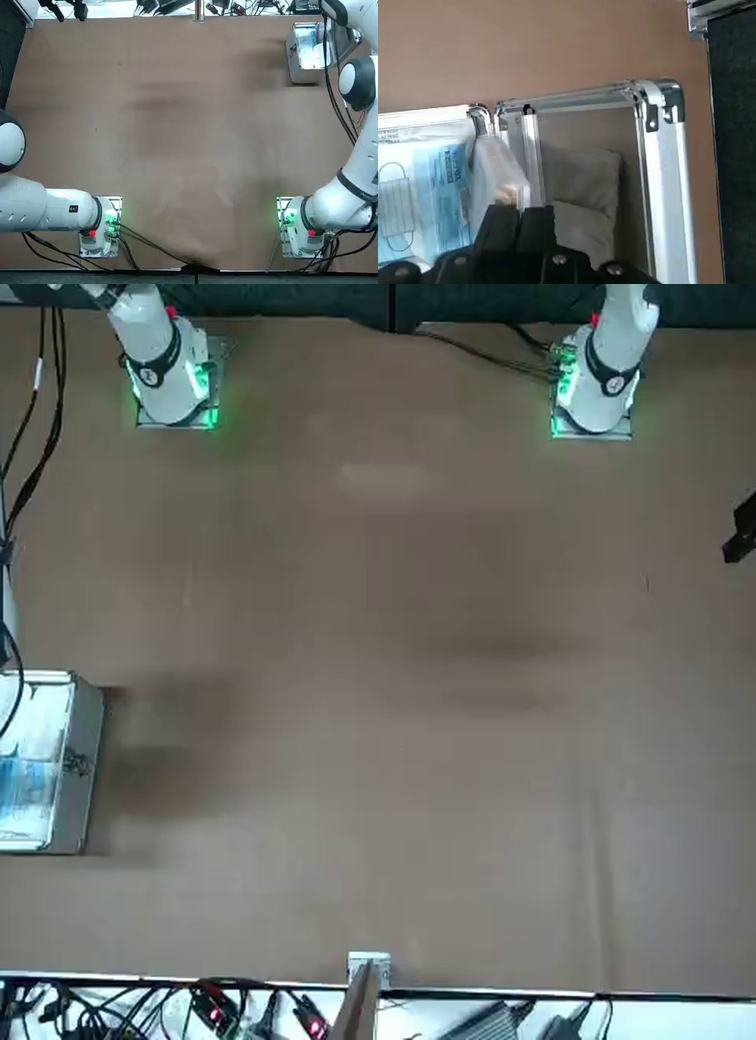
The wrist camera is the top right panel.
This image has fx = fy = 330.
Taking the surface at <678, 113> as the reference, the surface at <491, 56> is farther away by 23.5 cm.
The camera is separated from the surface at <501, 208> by 14.3 cm.
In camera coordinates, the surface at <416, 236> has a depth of 27.4 cm.
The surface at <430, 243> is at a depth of 28.1 cm.
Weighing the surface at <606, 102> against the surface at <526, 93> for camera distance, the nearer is the surface at <606, 102>.
